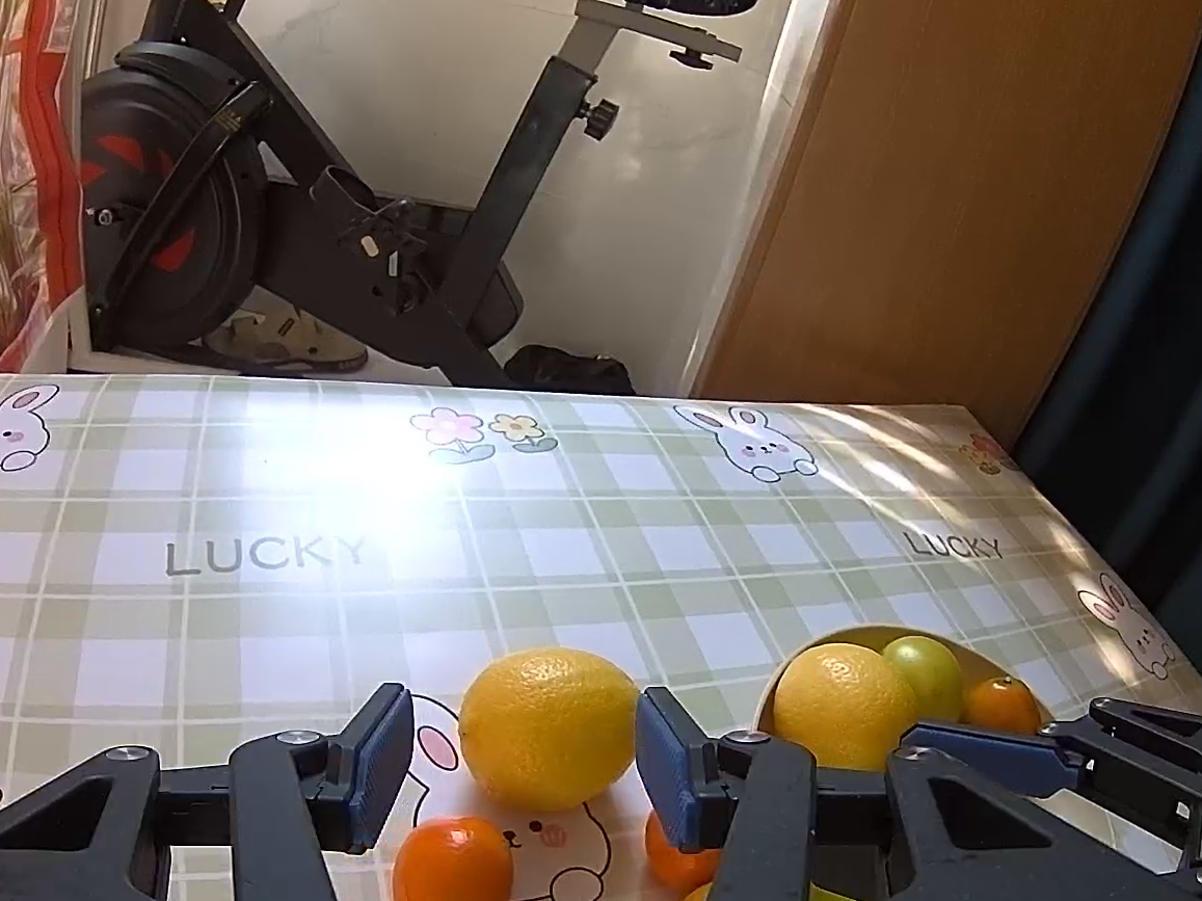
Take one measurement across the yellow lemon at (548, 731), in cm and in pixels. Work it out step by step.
Actual span ≈ 5.3 cm
Edge pixels: (548, 647), (548, 811)
Apparent span = 811 − 647 = 164 px
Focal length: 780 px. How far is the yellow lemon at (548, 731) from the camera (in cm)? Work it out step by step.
Depth = focal length × actual span / apparent span = 780 × 5.3 / 164 = 25.2 cm
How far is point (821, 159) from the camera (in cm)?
53.4
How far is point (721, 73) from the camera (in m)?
1.051
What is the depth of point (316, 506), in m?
0.350
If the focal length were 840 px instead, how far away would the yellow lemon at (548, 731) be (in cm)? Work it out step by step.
Depth = focal length × actual span / apparent span = 840 × 5.3 / 164 = 27.1 cm
